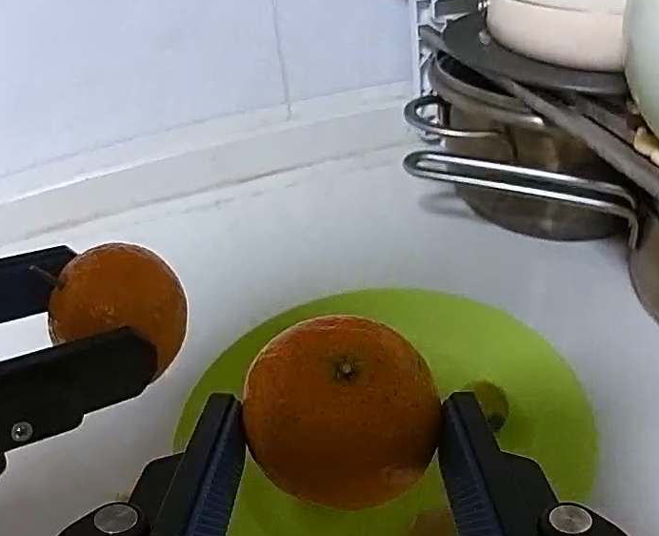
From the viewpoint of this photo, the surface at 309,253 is 453 millimetres away.
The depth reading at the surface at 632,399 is 306 millimetres.
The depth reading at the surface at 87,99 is 480 millimetres.
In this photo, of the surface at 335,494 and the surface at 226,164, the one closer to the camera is the surface at 335,494.
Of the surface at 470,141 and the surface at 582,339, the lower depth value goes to the surface at 582,339.
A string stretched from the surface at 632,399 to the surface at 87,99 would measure 488 millimetres.
